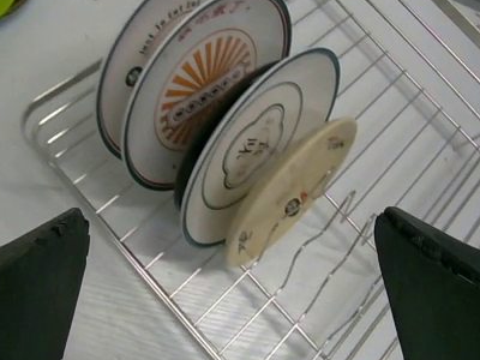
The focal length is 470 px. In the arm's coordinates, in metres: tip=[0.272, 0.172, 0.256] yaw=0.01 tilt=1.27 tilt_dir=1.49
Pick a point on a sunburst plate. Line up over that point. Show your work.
Sunburst plate: pixel (208, 82)
Spot straight below the gripper: (144, 298)
Offset right in the image ≈ 0.029 m
Offset up in the image ≈ 0.150 m
Image right, in the arm's axes = (cos(yaw), sin(yaw)) = (cos(0.01), sin(0.01)) = (1.000, 0.010)
Image up, in the arm's axes = (-sin(yaw), cos(yaw)) = (-0.010, 1.000)
Move = offset right × image right + offset up × image up = 0.029 × (1.000, 0.010) + 0.150 × (-0.010, 1.000) = (0.028, 0.150) m
New position = tip + move = (0.272, 0.172) + (0.028, 0.150) = (0.300, 0.322) m
Length of the move = √(0.028² + 0.150²) = 0.153 m
Lined up to begin with (within 0.02 m)? 0.153 ≥ 0.02, so no
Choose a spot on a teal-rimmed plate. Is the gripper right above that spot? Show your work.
Teal-rimmed plate: pixel (261, 147)
Spot straight below the gripper: (144, 298)
Offset right in the image ≈ 0.074 m
Offset up in the image ≈ 0.105 m
Image right, in the arm's axes = (cos(yaw), sin(yaw)) = (cos(0.01), sin(0.01)) = (1.000, 0.010)
Image up, in the arm's axes = (-sin(yaw), cos(yaw)) = (-0.010, 1.000)
Move = offset right × image right + offset up × image up = 0.074 × (1.000, 0.010) + 0.105 × (-0.010, 1.000) = (0.073, 0.106) m
New position = tip + move = (0.272, 0.172) + (0.073, 0.106) = (0.345, 0.278) m
Length of the move = √(0.073² + 0.106²) = 0.129 m
Lined up (within 0.02 m)? 0.129 ≥ 0.02, so no
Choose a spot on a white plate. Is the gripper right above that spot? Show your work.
White plate: pixel (129, 33)
Spot straight below the gripper: (144, 298)
Offset right in the image ≈ -0.034 m
Offset up in the image ≈ 0.142 m
Image right, in the arm's axes = (cos(yaw), sin(yaw)) = (cos(0.01), sin(0.01)) = (1.000, 0.010)
Image up, in the arm's axes = (-sin(yaw), cos(yaw)) = (-0.010, 1.000)
Move = offset right × image right + offset up × image up = -0.034 × (1.000, 0.010) + 0.142 × (-0.010, 1.000) = (-0.035, 0.142) m
New position = tip + move = (0.272, 0.172) + (-0.035, 0.142) = (0.237, 0.314) m
Length of the move = √((-0.035)² + 0.142²) = 0.146 m
Lined up (within 0.02 m)? 0.146 ≥ 0.02, so no
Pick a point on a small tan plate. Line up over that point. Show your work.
Small tan plate: pixel (291, 190)
Spot straight below the gripper: (144, 298)
Offset right in the image ≈ 0.101 m
Offset up in the image ≈ 0.076 m
Image right, in the arm's axes = (cos(yaw), sin(yaw)) = (cos(0.01), sin(0.01)) = (1.000, 0.010)
Image up, in the arm's axes = (-sin(yaw), cos(yaw)) = (-0.010, 1.000)
Move = offset right × image right + offset up × image up = 0.101 × (1.000, 0.010) + 0.076 × (-0.010, 1.000) = (0.100, 0.077) m
New position = tip + move = (0.272, 0.172) + (0.100, 0.077) = (0.372, 0.249) m
Length of the move = √(0.100² + 0.077²) = 0.126 m
Lined up to begin with (within 0.02 m)? 0.126 ≥ 0.02, so no
